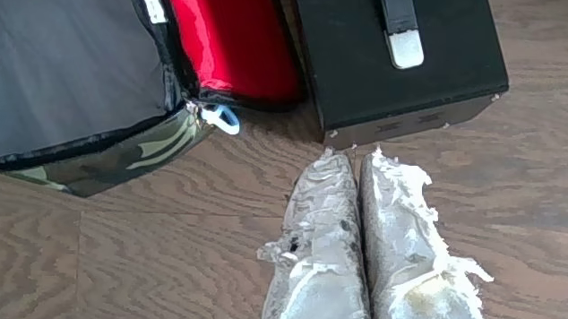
From where the picture was taken, the spot at (44, 19) is about 67.2 centimeters away.
The camera is separated from the spot at (281, 130) by 63.9 centimeters.
As far as I can tell, the spot at (15, 67) is 66.5 centimeters from the camera.
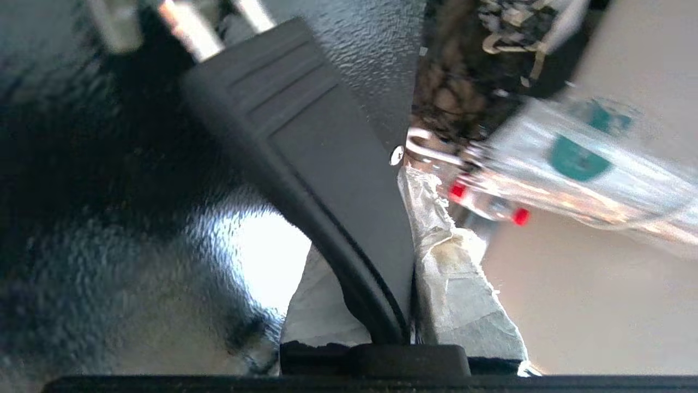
From where the picture was taken, the spot at (434, 73) is about 64.9 centimeters away.
The camera is separated from the spot at (481, 37) by 64.4 centimeters.
As far as I can tell, the spot at (450, 22) is 61.2 centimeters from the camera.
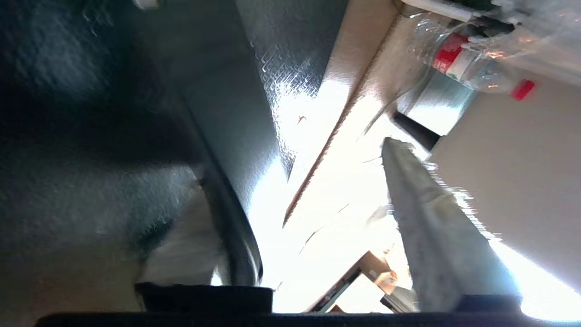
From where the picture was taken, the spot at (298, 69) is about 32.8 centimeters away.
The camera is separated from the spot at (85, 274) by 26.3 centimeters.
As far as I can tell, the spot at (326, 105) is 42.4 centimeters from the camera.
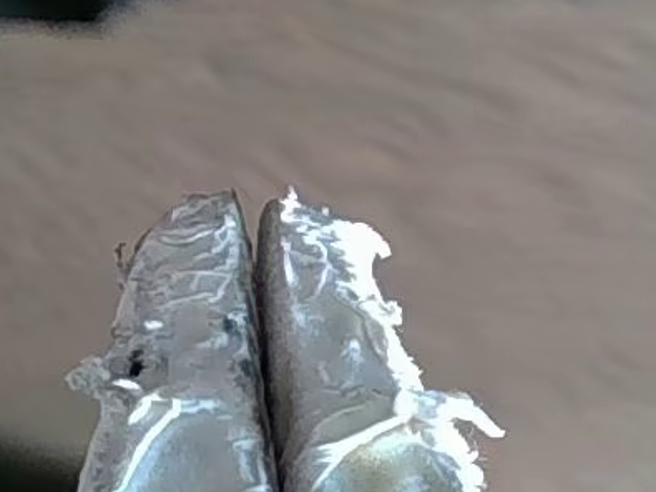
From where the picture was taken, the spot at (577, 374) is about 62.5 centimeters away.
The camera is separated from the spot at (499, 296) by 59.3 centimeters.
As far as I can tell, the spot at (636, 303) is 59.7 centimeters from the camera.
